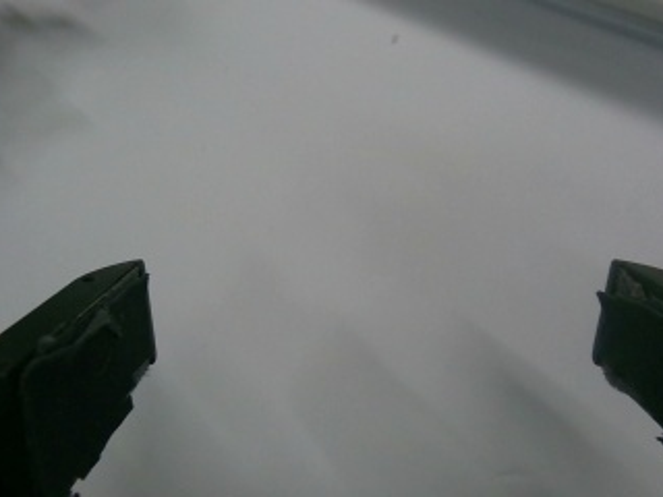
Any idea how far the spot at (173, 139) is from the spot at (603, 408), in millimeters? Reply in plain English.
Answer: Close to 180 mm.
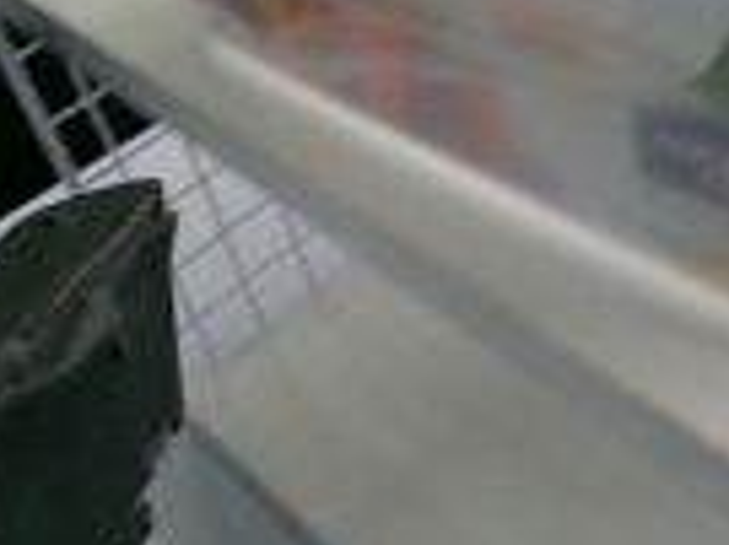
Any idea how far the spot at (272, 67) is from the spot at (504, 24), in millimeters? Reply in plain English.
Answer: Close to 90 mm.
